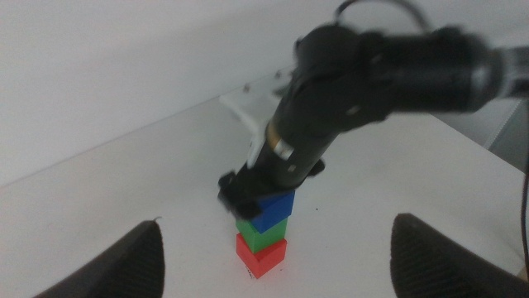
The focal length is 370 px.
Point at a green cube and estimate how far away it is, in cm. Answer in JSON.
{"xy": [258, 240], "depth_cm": 47.4}
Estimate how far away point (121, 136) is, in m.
0.714
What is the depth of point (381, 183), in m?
0.649
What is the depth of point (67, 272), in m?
0.527
